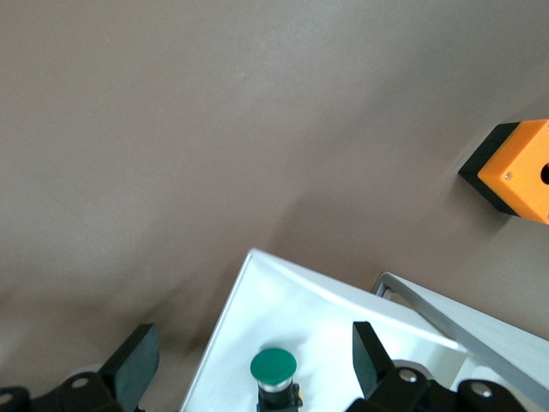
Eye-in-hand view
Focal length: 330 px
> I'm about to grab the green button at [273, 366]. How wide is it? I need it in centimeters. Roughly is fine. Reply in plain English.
To grasp the green button at [273, 366], the gripper must open about 3 cm.
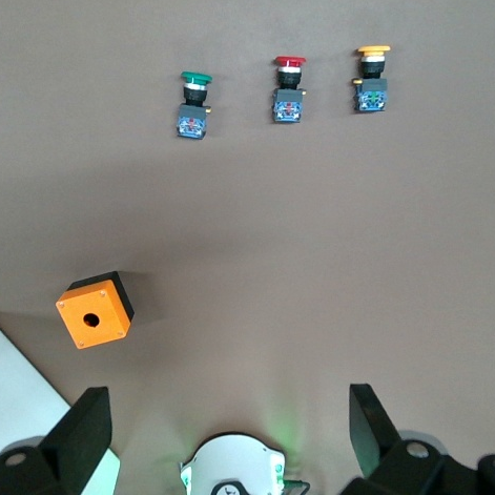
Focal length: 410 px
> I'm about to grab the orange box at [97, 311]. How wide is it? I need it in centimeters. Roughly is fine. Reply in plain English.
To grasp the orange box at [97, 311], the gripper must open about 9 cm.
